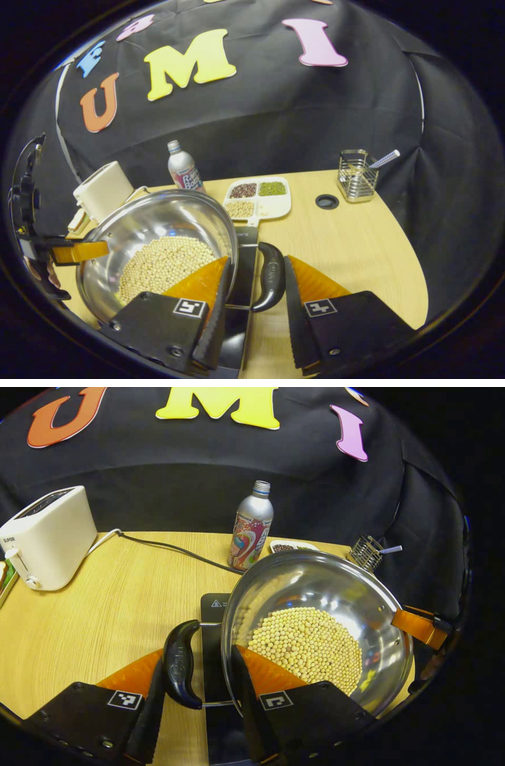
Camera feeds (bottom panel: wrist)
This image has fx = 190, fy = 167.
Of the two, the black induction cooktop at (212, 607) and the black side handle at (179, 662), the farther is the black induction cooktop.
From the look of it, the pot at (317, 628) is 0.226 m from the camera.
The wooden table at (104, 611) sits 0.205 m from the camera.
